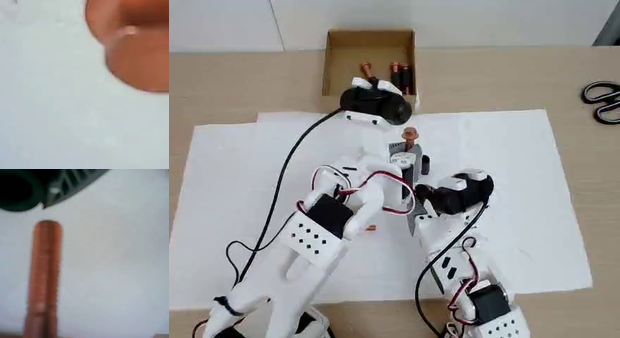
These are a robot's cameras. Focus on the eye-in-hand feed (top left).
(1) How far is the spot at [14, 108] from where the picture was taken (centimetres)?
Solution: 24.6
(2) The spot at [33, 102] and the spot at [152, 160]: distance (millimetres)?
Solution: 100
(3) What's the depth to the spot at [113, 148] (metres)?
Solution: 0.267
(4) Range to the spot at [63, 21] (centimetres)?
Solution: 27.0
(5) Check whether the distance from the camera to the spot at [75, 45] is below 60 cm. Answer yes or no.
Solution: Yes
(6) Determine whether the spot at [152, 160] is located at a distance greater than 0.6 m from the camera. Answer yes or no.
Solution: No
